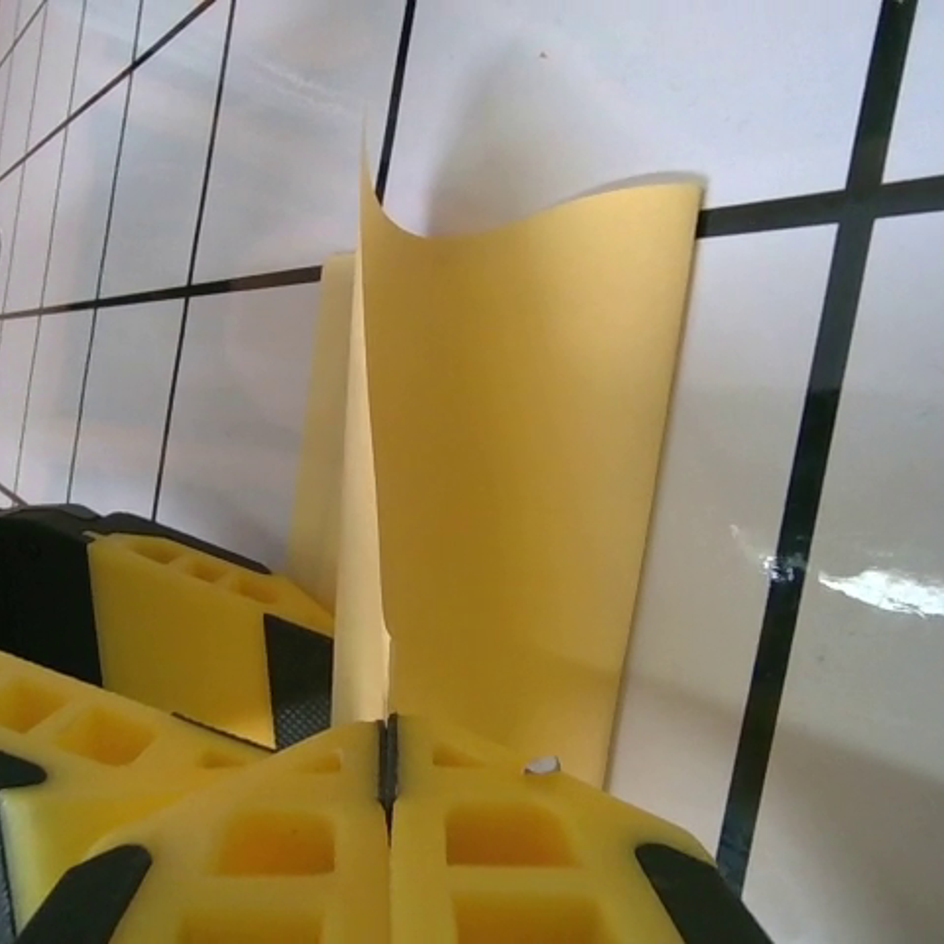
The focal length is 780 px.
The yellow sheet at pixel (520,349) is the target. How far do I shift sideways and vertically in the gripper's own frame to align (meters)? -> 0.022 m to the right and 0.034 m up
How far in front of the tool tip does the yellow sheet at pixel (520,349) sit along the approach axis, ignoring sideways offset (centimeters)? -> 5.8 cm
